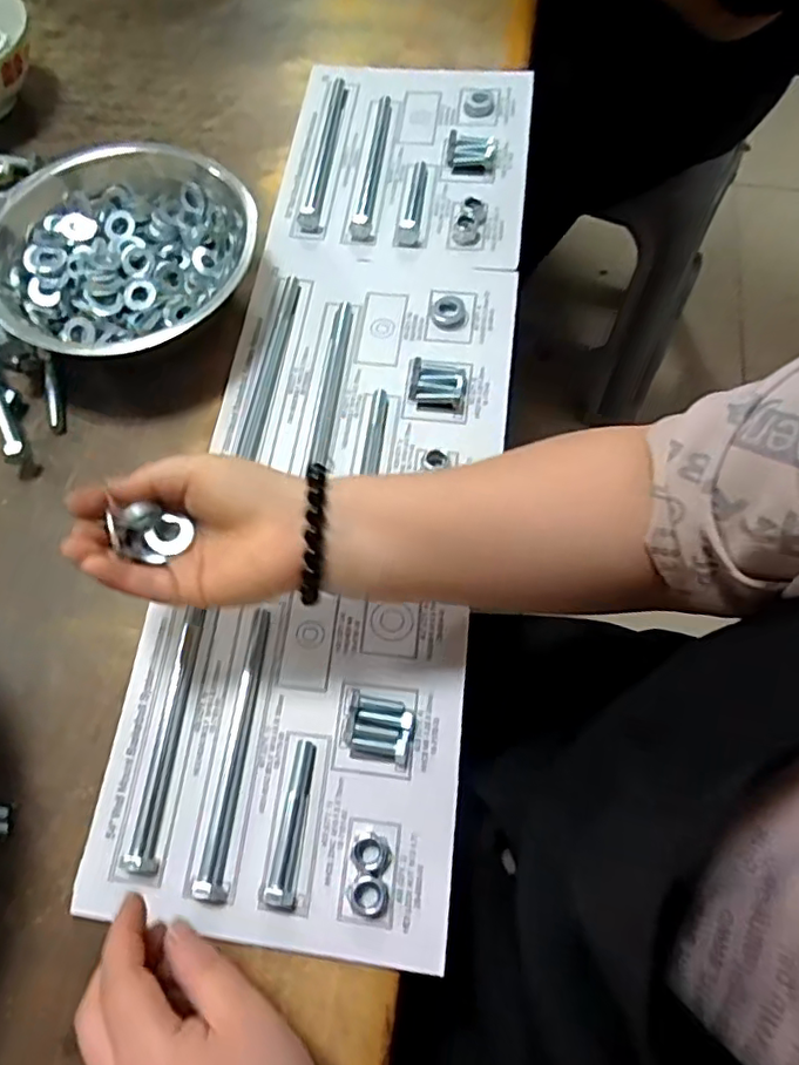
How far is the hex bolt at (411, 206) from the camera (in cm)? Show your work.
Endpoints: (419, 162), (406, 247)
True size ≈ 6.6 cm
Apparent size = sqrt((419 - 406)^2 + (247 - 162)^2) = 86 px
Focal length ≈ 660 px
Distance = focal length * true size / apparent size = 660 * 6.6 / 86 = 50.7 cm
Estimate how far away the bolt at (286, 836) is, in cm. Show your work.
Endpoints: (300, 740), (277, 911)
True size ≈ 9.0 cm
Apparent size = sqrt((300 - 277)^2 + (911 - 740)^2) = 173 px
Distance = focal length * true size / apparent size = 660 * 9.0 / 173 = 34.3 cm
